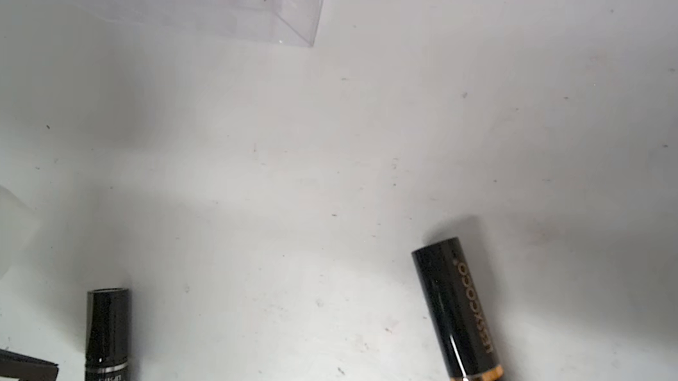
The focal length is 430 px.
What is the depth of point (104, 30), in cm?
26.6
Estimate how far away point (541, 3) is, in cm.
17.4
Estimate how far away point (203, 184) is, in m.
0.231
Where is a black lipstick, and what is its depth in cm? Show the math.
Location: (465, 339)
Edge pixels: (446, 365), (494, 349)
Size in the image = √((494 - 446)² + (365 - 349)²) = 51 px
Real size ≈ 1.8 cm
Depth = focal length · real size / size in the image = 430 · 1.8 / 51 = 15.2 cm
